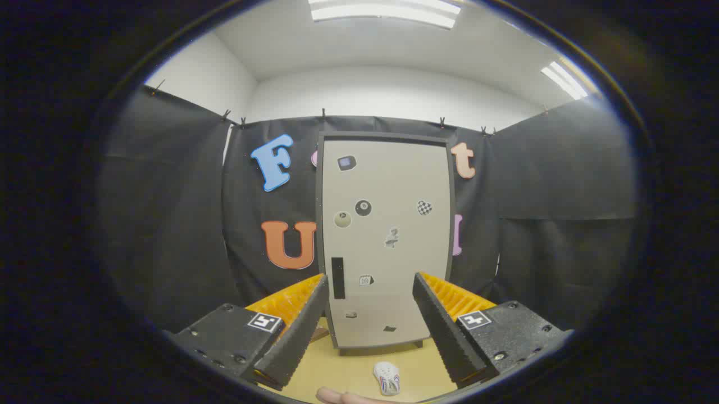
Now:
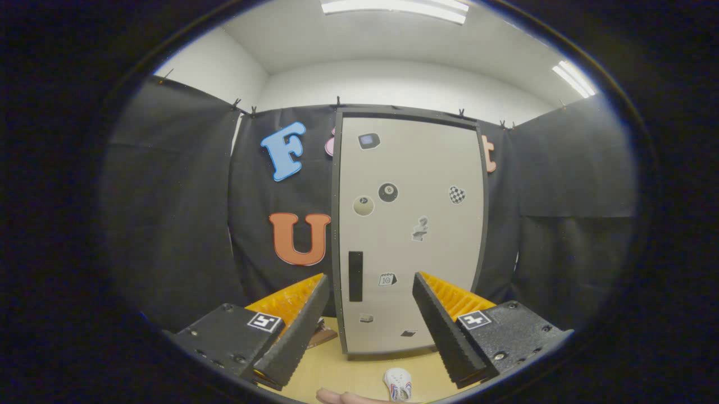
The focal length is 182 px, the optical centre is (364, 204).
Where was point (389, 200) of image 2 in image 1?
[364, 214]
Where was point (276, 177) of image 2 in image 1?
[266, 188]
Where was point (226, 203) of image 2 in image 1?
[220, 212]
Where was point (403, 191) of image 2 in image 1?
[376, 206]
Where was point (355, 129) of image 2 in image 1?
[334, 152]
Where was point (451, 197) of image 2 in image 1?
[419, 210]
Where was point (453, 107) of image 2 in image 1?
[434, 115]
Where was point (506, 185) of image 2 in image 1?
[486, 189]
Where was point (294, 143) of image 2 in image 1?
[282, 155]
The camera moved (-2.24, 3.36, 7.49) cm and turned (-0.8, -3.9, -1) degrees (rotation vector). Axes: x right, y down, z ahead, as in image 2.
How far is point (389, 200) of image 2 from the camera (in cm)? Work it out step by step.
In image 1: (364, 214)
Lens distortion: small
Without the rotation = (364, 214) rotated by (0.8, 3.9, 1) degrees = (376, 212)
Parallax in x = 376 - 389 = -13 px
Pixels from centre = 376 - 364 = 12 px
Depth = (focal length × move right - pixels from centre × move ahead) / parallax = (182 × (-2.24) - 12 × 7.49) / (-13) = (-407.68 - 89.88) / (-13) = -497.56 / (-13) = 38.3 cm
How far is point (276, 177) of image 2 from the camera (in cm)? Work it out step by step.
In image 1: (266, 188)
Lens distortion: too large to triangulate
Depth ≈ 84.3 cm
